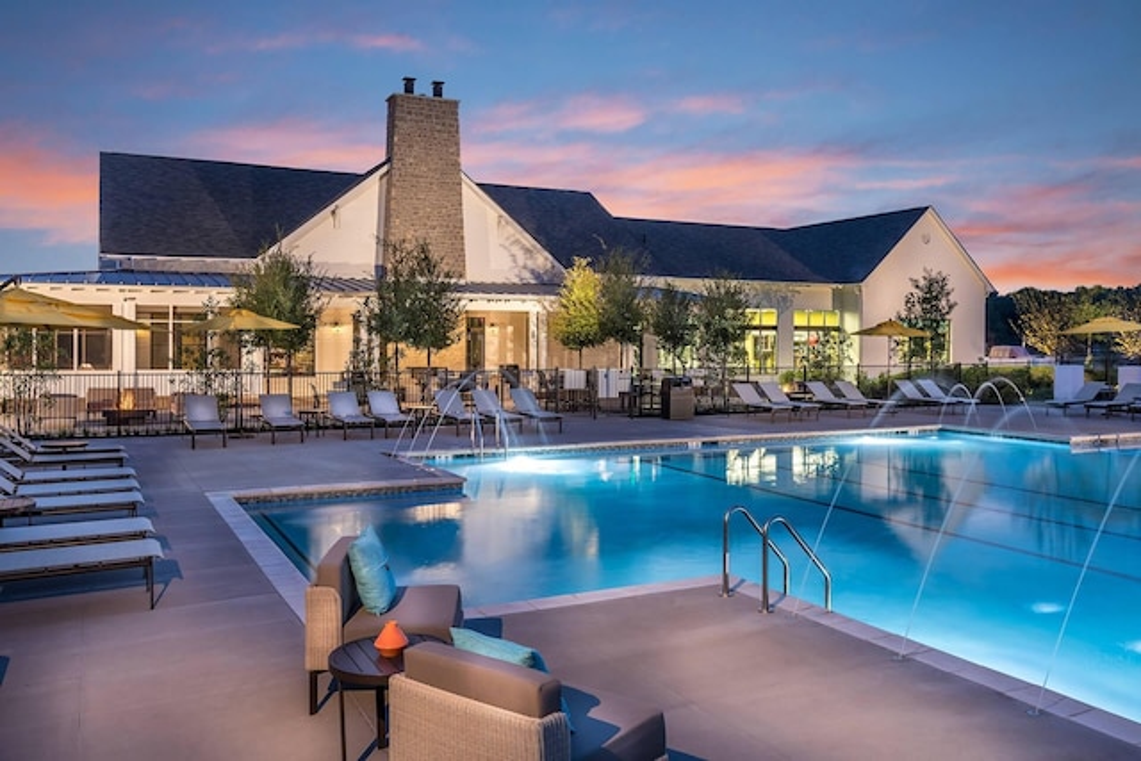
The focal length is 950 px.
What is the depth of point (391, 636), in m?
4.531
